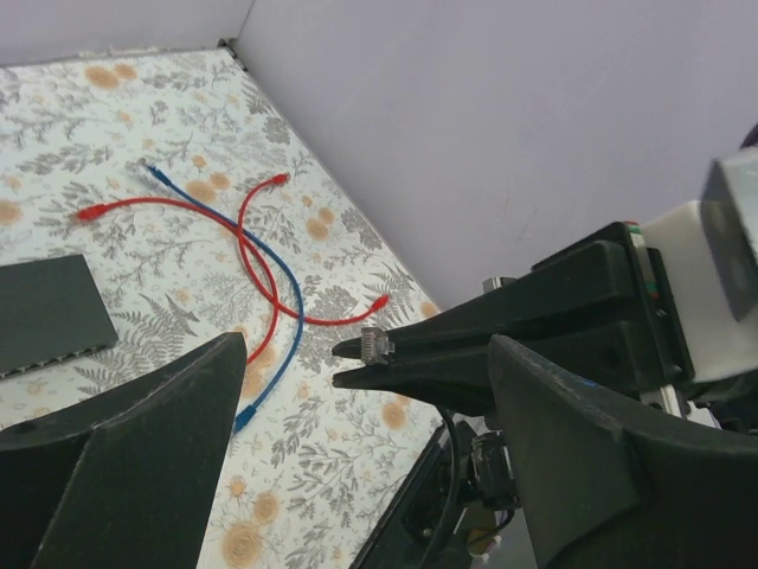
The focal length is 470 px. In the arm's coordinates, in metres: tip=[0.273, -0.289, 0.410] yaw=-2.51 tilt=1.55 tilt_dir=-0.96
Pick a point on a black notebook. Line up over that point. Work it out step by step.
Black notebook: pixel (53, 314)
Spot straight below the gripper: (104, 535)
Offset right in the image ~ -0.108 m
Offset up in the image ~ 0.169 m
Image right, in the arm's axes = (cos(yaw), sin(yaw)) = (cos(-2.51), sin(-2.51)) = (-0.807, -0.590)
Image up, in the arm's axes = (-sin(yaw), cos(yaw)) = (0.590, -0.807)
Move = offset right * image right + offset up * image up = -0.108 * (-0.807, -0.590) + 0.169 * (0.590, -0.807) = (0.187, -0.073) m
Target = tip + move = (0.273, -0.289) + (0.187, -0.073) = (0.460, -0.362) m
Length of the move = sqrt(0.187**2 + (-0.073)**2) = 0.201 m
Already lined up (within 0.02 m)? 0.201 >= 0.02, so no
